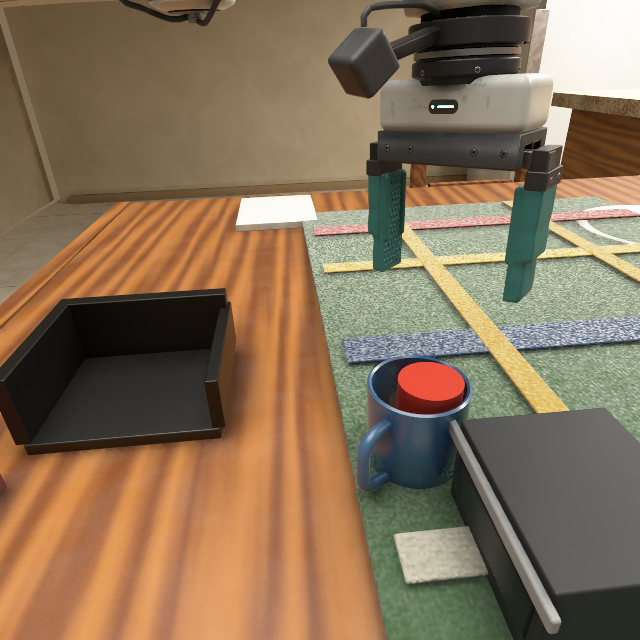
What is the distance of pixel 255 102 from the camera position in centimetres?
427.9

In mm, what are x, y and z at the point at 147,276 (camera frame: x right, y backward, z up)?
(-333, -896, 84)

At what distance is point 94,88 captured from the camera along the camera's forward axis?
410.5cm

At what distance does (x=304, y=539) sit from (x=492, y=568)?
0.149 m

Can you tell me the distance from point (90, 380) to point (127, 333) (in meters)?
0.073

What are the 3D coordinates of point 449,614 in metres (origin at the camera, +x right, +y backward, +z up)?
(0.088, -0.314, -0.199)

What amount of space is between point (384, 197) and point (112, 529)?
0.359 meters

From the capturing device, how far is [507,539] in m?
0.283

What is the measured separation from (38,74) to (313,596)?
498.4cm

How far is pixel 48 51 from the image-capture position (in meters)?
3.944

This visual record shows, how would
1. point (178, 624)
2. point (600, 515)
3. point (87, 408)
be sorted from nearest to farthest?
point (600, 515)
point (178, 624)
point (87, 408)

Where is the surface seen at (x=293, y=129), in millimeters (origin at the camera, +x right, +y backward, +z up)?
(-253, -4419, 1816)

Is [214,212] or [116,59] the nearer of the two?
[214,212]

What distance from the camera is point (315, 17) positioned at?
400.8 cm

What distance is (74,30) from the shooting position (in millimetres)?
3892

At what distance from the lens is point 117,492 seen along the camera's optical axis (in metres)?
0.437

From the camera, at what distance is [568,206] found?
116.2cm

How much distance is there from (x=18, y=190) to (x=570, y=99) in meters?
4.271

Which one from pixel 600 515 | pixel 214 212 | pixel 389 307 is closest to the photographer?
pixel 600 515

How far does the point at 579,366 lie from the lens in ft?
1.838

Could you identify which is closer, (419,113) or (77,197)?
(419,113)

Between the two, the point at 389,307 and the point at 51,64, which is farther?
the point at 51,64

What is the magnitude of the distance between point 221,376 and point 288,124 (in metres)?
4.354
